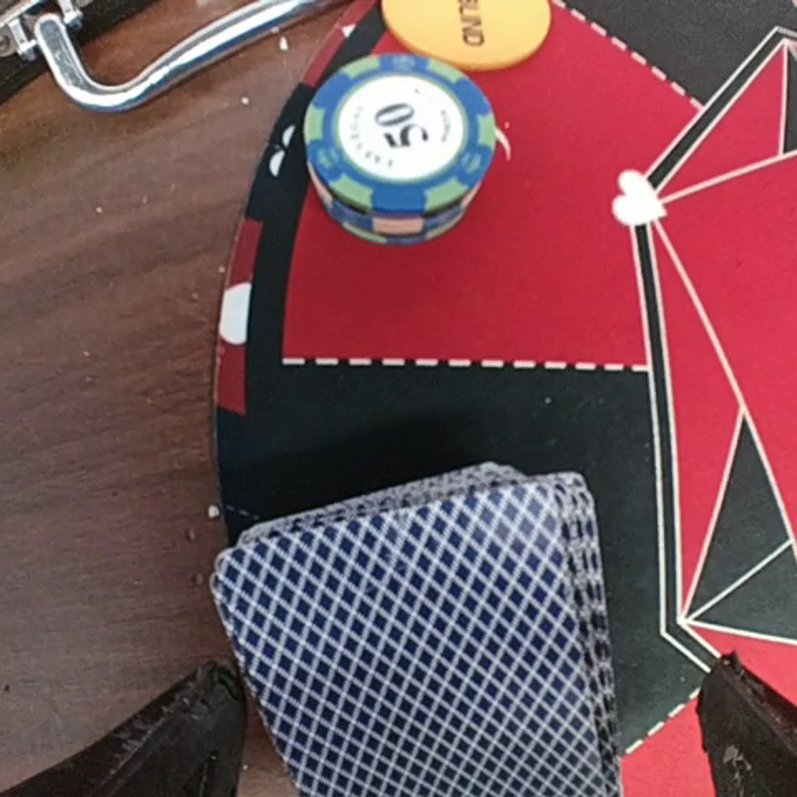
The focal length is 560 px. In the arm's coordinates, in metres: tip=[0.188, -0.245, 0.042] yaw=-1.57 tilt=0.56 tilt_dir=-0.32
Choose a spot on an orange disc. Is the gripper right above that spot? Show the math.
Orange disc: at (467, 22)
Where the gripper would land: (472, 699)
Offset right in the picture ≈ 0.003 m
Offset up in the picture ≈ 0.163 m
Picture right, in the arm's axes = (cos(yaw), sin(yaw)) = (cos(-1.57), sin(-1.57)) = (0.001, -1.000)
Picture up, in the arm's axes = (-sin(yaw), cos(yaw)) = (1.000, 0.001)
Move = offset right × picture right + offset up × picture up = 0.003 × (0.001, -1.000) + 0.163 × (1.000, 0.001) = (0.163, -0.003) m
Goal = tip + move = (0.188, -0.245) + (0.163, -0.003) = (0.351, -0.248) m
Distance to move = √(0.163² + (-0.003)²) = 0.163 m
Lined up (within 0.02 m)? 0.163 ≥ 0.02, so no
